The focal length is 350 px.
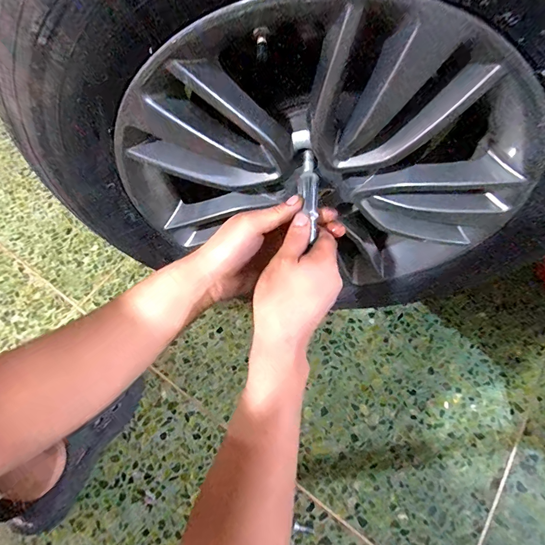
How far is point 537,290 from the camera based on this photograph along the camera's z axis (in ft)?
2.47

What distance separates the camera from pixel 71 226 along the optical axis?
0.85m

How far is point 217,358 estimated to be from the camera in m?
0.71

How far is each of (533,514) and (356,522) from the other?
0.30 meters

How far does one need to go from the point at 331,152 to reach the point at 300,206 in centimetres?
7.3

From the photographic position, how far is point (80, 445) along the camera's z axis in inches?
23.30

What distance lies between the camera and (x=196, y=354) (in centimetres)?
72.0

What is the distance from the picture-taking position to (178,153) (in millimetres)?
388

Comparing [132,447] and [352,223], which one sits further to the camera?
[132,447]

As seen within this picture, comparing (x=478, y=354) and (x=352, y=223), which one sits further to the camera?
(x=478, y=354)

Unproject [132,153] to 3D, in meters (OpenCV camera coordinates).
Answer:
(-0.152, -0.129, 0.381)

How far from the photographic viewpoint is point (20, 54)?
273 millimetres

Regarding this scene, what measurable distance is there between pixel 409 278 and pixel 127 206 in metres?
0.44

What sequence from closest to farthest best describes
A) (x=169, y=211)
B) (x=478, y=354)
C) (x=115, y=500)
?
(x=169, y=211) < (x=115, y=500) < (x=478, y=354)

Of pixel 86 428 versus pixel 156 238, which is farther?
pixel 86 428

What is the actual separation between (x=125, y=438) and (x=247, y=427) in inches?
18.70

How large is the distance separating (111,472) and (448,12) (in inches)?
30.48

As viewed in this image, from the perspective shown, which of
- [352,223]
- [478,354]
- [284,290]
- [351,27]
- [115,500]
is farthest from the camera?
[478,354]

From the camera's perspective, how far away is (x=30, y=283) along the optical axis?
31.07 inches

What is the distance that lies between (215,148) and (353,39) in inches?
6.97

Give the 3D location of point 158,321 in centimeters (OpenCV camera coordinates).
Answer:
(-11.5, 5.0, 35.4)

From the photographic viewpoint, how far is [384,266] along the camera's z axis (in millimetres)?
579

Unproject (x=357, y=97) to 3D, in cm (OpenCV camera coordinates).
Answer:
(7.9, -16.2, 32.7)
